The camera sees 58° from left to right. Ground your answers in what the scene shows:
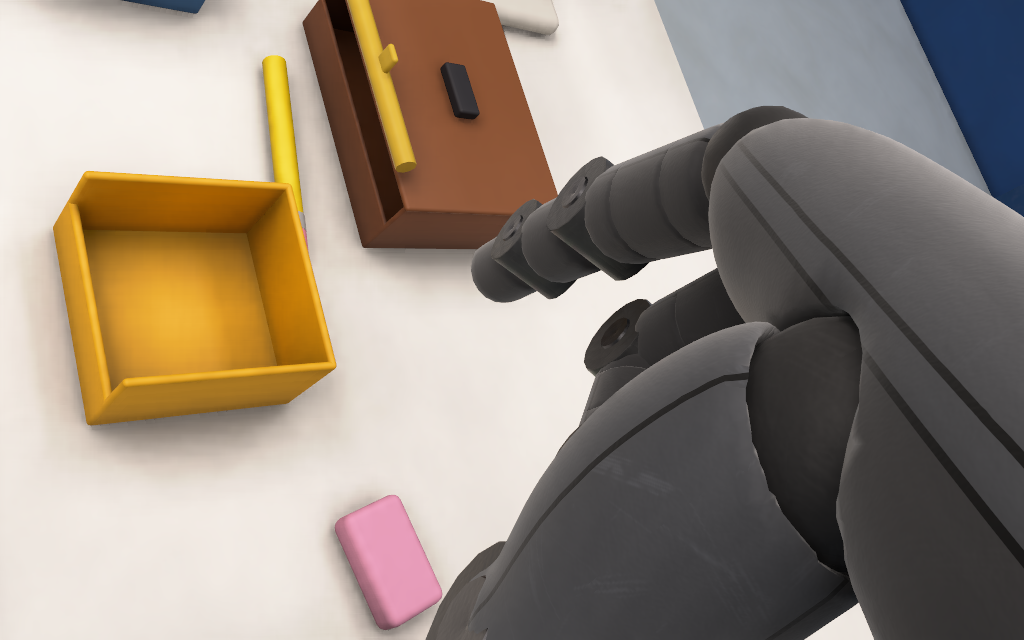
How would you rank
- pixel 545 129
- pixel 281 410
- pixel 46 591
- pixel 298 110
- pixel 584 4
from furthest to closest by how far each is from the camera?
pixel 584 4, pixel 545 129, pixel 298 110, pixel 281 410, pixel 46 591

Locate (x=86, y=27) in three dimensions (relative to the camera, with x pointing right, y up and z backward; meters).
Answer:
(-0.226, 0.156, -0.496)

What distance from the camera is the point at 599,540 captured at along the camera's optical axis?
3.60 inches

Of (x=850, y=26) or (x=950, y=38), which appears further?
(x=950, y=38)

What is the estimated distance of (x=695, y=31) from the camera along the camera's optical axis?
8.264ft

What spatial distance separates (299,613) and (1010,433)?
42.3 cm

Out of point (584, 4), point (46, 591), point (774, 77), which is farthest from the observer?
point (774, 77)

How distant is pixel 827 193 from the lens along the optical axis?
101mm

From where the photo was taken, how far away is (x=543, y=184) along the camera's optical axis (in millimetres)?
594

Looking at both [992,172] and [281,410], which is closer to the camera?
[281,410]

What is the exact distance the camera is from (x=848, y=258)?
91 millimetres

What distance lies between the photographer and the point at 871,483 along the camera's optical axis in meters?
0.07

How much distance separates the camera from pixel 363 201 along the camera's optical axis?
54.9 centimetres

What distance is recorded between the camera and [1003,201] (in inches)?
128.57

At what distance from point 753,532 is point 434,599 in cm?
41.1

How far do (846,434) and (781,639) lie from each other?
0.02 m

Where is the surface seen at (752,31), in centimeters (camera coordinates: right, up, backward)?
(70.6, 84.7, -273.8)

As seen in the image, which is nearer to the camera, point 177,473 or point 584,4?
point 177,473

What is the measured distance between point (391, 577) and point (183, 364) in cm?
14.5

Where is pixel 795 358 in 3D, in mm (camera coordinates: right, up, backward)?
(26, -4, -86)

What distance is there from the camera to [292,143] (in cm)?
53.4

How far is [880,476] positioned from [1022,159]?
12.471 ft

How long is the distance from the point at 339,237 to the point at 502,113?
13.6cm
